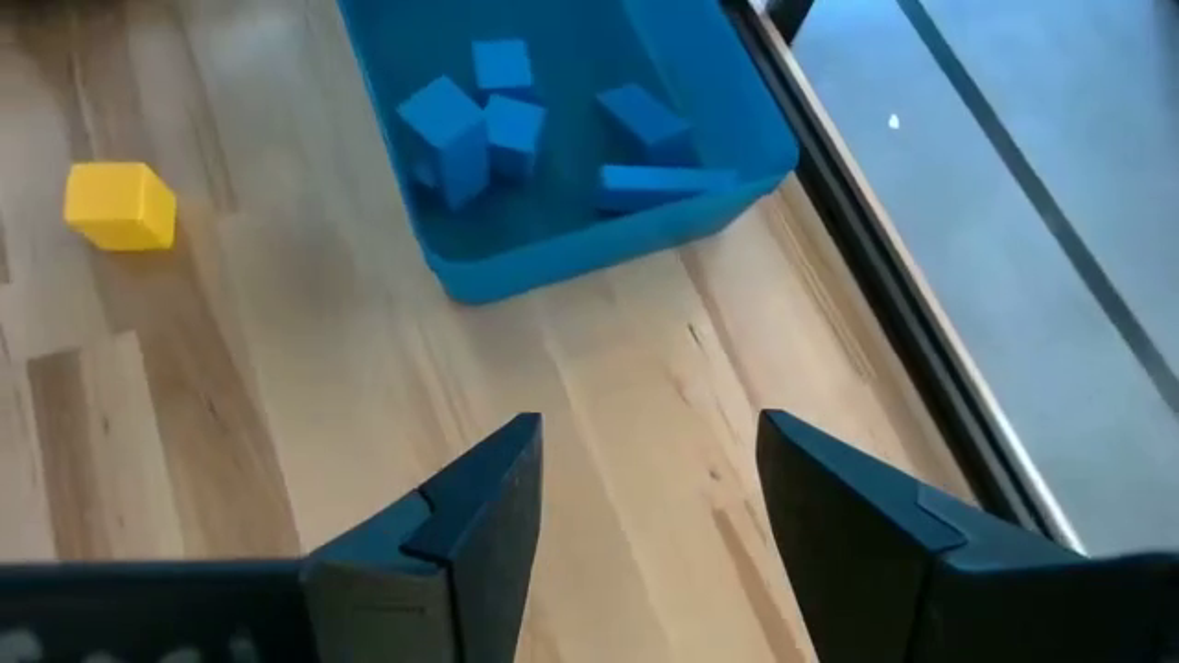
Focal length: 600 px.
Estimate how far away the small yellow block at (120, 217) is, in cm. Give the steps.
Actual size ≈ 4.0 cm
Edge pixels: (120, 162), (120, 249)
Size in the image = 249 - 162 = 87 px
Depth = focal length · actual size / size in the image = 600 · 4.0 / 87 = 27.6 cm
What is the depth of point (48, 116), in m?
0.301
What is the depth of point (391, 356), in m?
0.291
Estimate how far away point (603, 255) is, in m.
0.302
